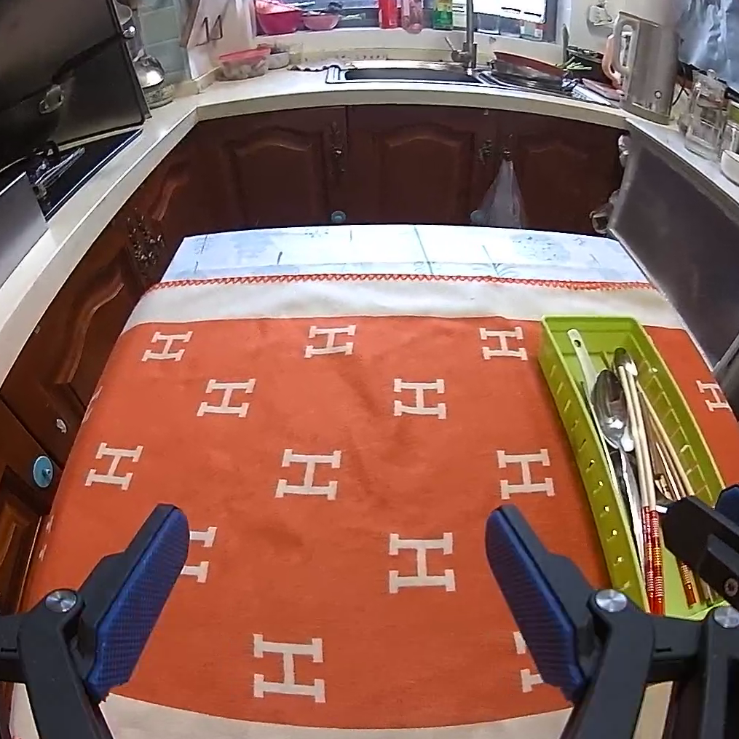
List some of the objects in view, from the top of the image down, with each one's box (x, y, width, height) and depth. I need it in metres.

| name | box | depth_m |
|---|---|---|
| glass jar | [498, 7, 25, 29] | 1.095 |
| glass jar | [519, 11, 25, 31] | 1.087 |
| metal sink | [326, 60, 158, 25] | 1.044 |
| green plastic basket | [539, 316, 185, 303] | 0.357 |
| wooden chopstick | [617, 367, 48, 247] | 0.260 |
| metal spoon | [593, 369, 51, 189] | 0.345 |

